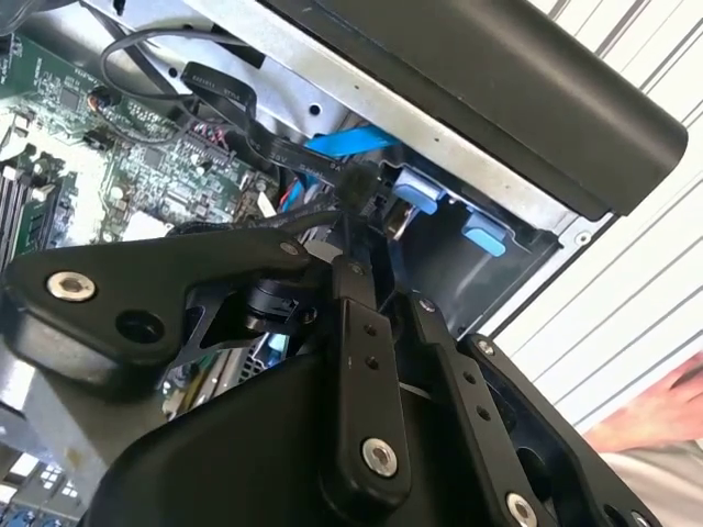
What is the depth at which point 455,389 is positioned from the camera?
0.295 feet

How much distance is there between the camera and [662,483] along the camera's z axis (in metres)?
0.659

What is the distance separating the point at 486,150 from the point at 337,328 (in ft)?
0.253

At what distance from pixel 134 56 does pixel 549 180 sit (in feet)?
0.855

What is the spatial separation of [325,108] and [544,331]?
279 millimetres

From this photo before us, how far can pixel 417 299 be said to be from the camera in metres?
0.126

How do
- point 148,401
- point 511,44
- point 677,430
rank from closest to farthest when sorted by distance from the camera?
1. point 148,401
2. point 511,44
3. point 677,430

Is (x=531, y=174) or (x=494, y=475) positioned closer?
(x=494, y=475)

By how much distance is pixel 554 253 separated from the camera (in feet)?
0.497

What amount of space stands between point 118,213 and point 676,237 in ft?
1.349

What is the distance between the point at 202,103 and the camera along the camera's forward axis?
27.2cm

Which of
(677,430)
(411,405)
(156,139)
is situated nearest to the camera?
(411,405)

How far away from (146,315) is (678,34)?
1.055 feet

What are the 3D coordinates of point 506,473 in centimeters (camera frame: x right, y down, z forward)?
(2.7, 3.6, 7.3)

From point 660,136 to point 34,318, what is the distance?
0.163m

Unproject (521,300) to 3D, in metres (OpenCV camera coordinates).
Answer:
(0.064, 0.015, 0.164)

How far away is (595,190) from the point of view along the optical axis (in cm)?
13.5

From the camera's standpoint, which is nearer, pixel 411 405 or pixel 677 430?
pixel 411 405

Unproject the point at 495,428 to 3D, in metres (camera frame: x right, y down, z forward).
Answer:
(0.028, 0.032, 0.083)

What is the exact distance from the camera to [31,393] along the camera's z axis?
0.065m

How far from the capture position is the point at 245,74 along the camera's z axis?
0.626 ft

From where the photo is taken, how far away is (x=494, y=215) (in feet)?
0.519

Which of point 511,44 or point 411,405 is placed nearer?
point 411,405
